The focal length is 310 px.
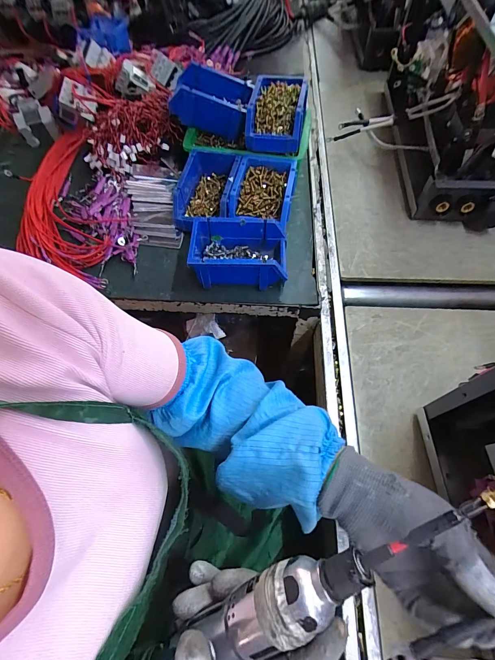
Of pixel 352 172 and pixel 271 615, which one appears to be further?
pixel 352 172

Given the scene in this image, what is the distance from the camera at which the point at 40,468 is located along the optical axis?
188 millimetres

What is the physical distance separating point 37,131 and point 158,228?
398 mm

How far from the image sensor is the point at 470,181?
1.847 feet

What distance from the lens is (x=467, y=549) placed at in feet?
0.725

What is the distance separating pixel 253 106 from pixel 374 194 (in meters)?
0.328

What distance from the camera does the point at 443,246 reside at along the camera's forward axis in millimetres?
616

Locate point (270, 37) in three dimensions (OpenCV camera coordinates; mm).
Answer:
(80, -1022, 1094)

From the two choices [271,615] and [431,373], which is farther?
[431,373]

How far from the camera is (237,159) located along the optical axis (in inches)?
23.89

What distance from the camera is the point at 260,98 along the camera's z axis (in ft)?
1.981

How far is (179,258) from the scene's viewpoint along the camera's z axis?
0.579 m

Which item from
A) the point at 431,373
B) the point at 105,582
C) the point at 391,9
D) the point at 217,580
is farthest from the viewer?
the point at 391,9

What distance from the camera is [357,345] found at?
52.3 centimetres

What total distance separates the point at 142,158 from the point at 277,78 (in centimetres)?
31.5

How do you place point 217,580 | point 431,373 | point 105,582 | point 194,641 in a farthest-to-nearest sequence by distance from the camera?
point 431,373, point 217,580, point 105,582, point 194,641

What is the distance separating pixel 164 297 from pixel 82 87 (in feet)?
1.633

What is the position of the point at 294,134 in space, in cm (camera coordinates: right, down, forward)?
(8.8, -36.8, 58.9)

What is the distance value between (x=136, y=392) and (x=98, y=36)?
3.489 ft

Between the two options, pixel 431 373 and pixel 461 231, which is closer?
pixel 431 373

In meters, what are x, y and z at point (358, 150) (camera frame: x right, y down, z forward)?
(0.272, -0.440, 0.766)

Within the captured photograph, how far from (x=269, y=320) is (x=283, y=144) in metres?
0.486

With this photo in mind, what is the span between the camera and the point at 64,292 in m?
0.213
